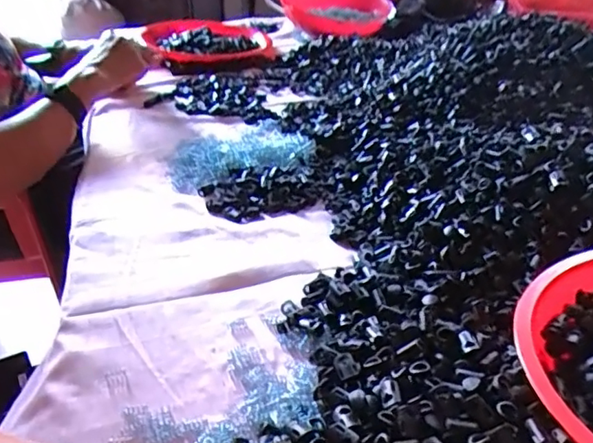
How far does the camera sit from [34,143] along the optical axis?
0.72m

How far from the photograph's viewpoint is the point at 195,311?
19.18 inches

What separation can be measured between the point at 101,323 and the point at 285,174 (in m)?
0.29

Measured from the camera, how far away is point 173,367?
1.429 feet

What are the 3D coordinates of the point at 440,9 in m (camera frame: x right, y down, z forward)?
(0.313, -0.461, 1.195)

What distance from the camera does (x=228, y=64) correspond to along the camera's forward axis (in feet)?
3.22

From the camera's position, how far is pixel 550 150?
0.54m

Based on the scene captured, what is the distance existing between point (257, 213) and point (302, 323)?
192 mm

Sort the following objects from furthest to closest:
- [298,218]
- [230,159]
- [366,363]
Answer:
1. [230,159]
2. [298,218]
3. [366,363]

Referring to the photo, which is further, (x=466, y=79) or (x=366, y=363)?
(x=466, y=79)

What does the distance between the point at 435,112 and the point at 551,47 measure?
0.613ft

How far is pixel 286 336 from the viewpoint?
463 mm

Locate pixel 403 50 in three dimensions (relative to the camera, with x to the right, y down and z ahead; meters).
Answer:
(0.178, -0.286, 0.916)

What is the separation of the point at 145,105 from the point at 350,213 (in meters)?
0.44

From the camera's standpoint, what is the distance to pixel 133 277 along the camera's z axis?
0.52m

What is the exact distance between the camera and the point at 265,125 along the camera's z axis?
82.1 cm

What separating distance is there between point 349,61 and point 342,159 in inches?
13.95

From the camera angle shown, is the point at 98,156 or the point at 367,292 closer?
the point at 367,292

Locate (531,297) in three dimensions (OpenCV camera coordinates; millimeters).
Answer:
(168, 55, 395)

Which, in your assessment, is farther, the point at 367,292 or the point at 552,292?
the point at 367,292

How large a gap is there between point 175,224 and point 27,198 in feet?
0.89

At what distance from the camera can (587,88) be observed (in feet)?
2.22

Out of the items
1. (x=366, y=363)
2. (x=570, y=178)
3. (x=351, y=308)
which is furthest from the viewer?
(x=570, y=178)
